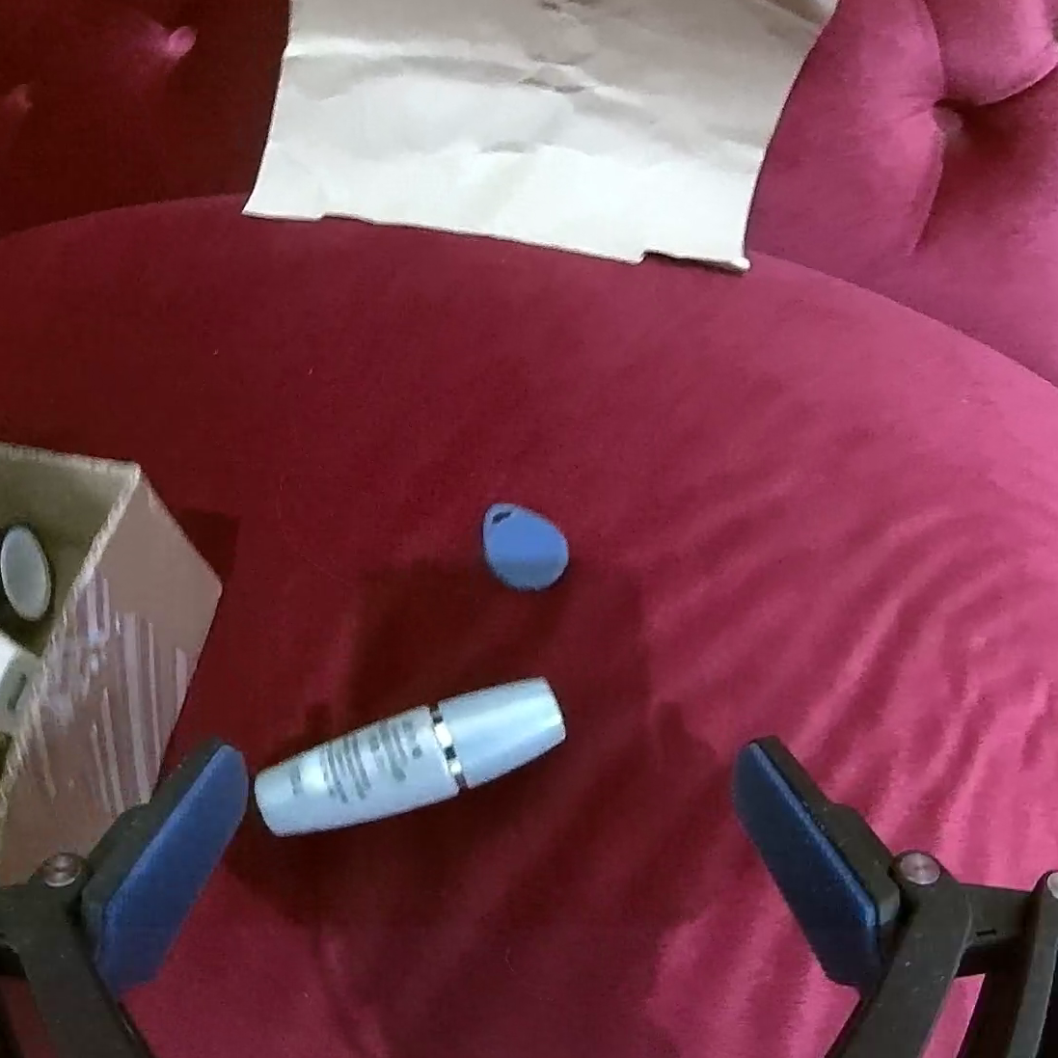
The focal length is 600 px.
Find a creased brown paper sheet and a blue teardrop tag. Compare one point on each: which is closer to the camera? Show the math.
Creased brown paper sheet: at (534, 95), depth ~ 27.1 cm
Blue teardrop tag: at (525, 549), depth ~ 19.9 cm
Comparison: 19.9 < 27.1
Closer: blue teardrop tag
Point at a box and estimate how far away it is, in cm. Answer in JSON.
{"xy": [149, 597], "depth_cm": 14.7}
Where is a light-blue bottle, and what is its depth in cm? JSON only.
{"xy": [409, 756], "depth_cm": 15.0}
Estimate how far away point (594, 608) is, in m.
0.194
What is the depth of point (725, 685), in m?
0.184
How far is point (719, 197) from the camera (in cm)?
29.5
